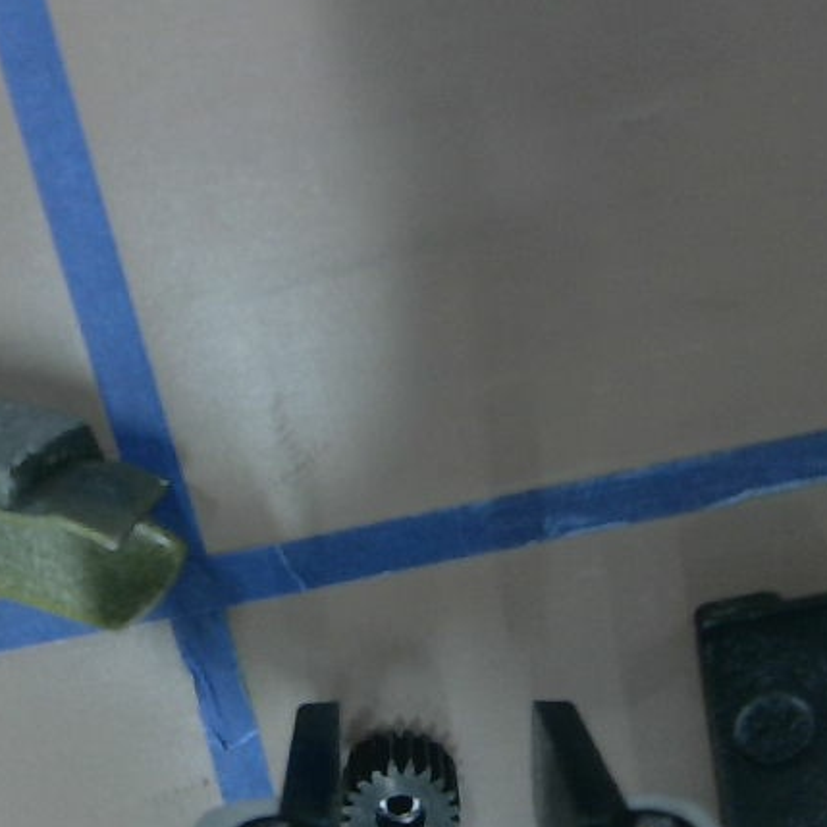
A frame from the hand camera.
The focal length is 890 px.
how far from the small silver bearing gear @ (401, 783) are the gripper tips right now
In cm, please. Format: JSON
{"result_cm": 0.8}
